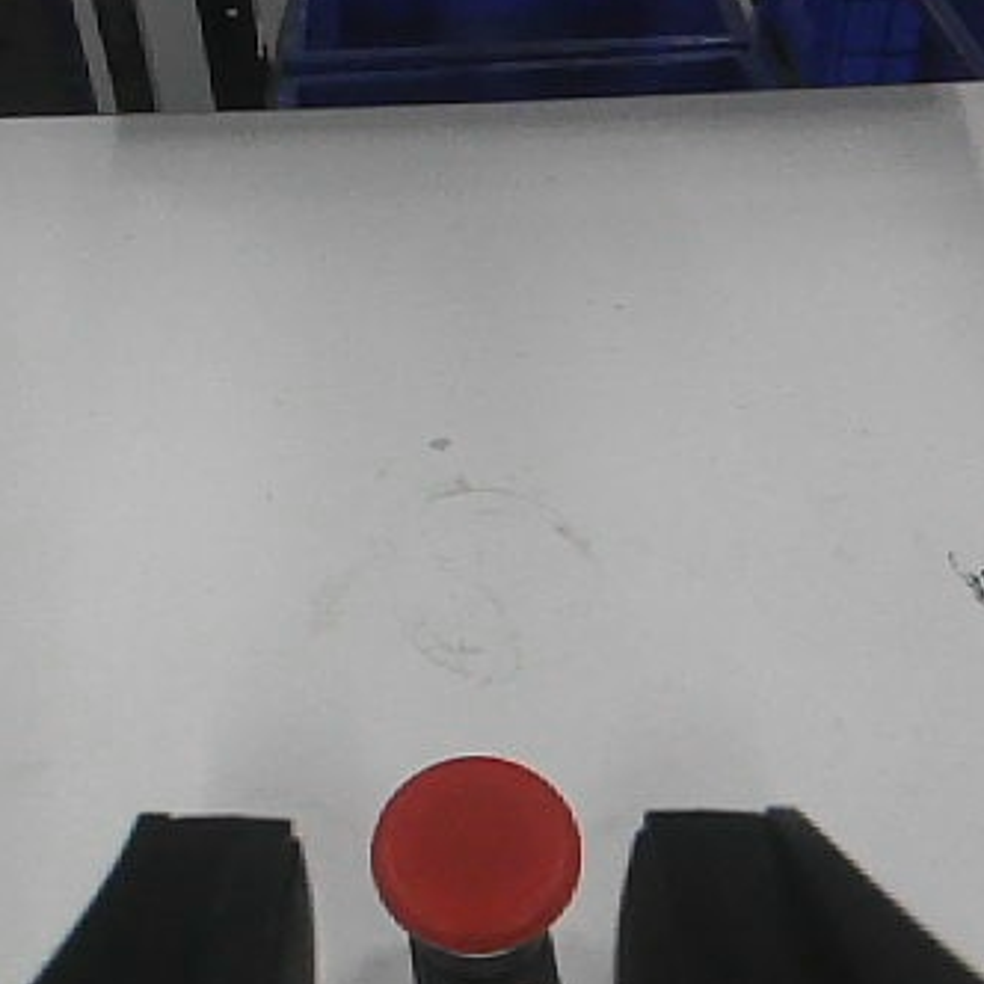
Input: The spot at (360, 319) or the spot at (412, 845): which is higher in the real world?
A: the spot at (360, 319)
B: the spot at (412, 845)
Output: B
